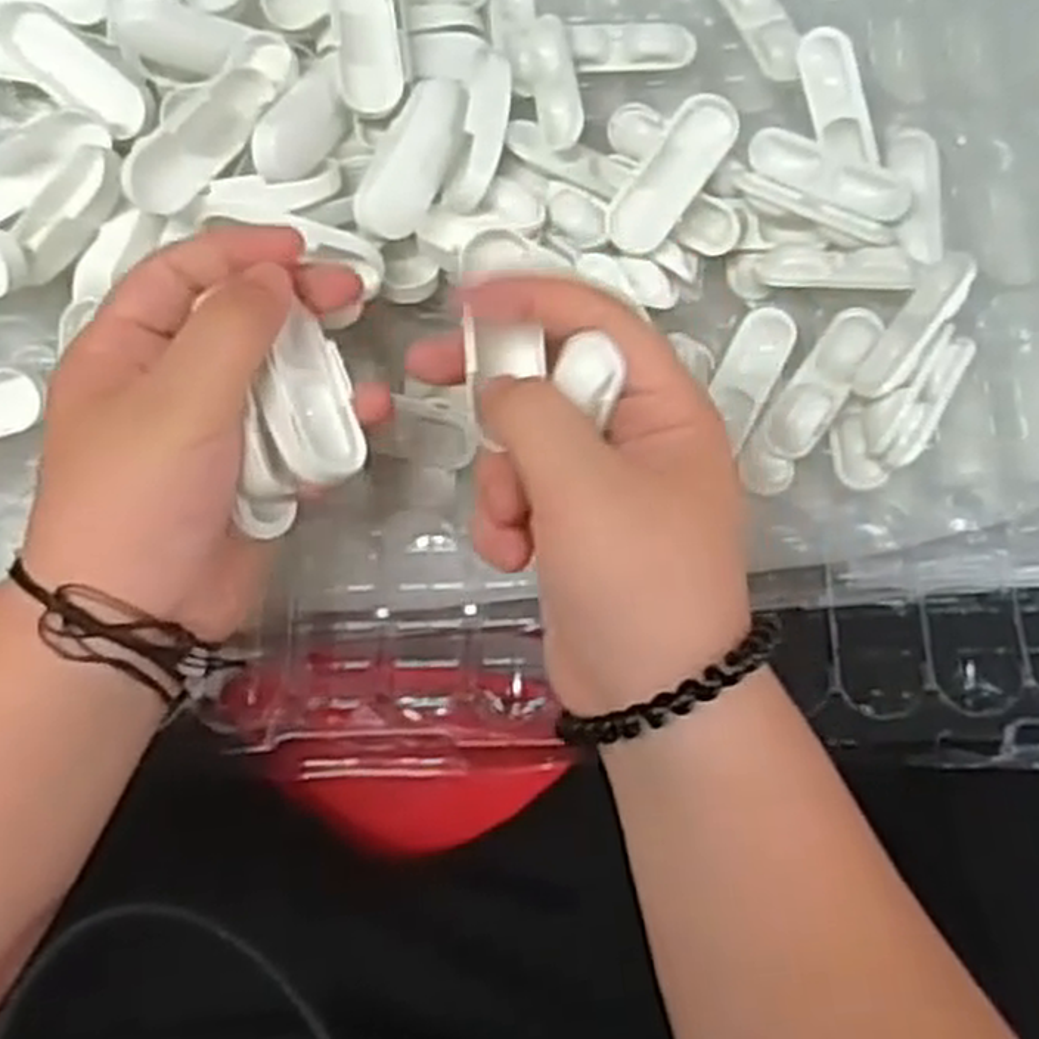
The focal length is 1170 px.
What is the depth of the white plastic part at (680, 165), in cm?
43.3
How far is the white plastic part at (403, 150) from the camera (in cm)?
42.6
